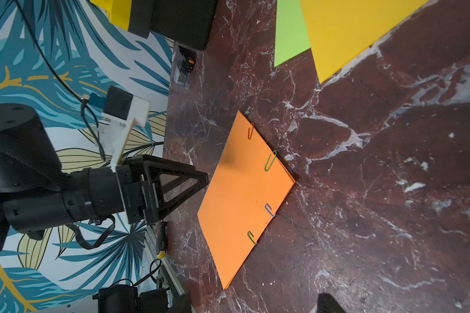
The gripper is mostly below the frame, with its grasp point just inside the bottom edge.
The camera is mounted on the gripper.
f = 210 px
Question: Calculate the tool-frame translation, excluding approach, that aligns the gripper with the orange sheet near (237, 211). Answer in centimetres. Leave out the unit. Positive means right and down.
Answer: -2.6, 8.5

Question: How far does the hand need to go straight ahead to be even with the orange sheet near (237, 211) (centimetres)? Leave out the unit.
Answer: 20.0

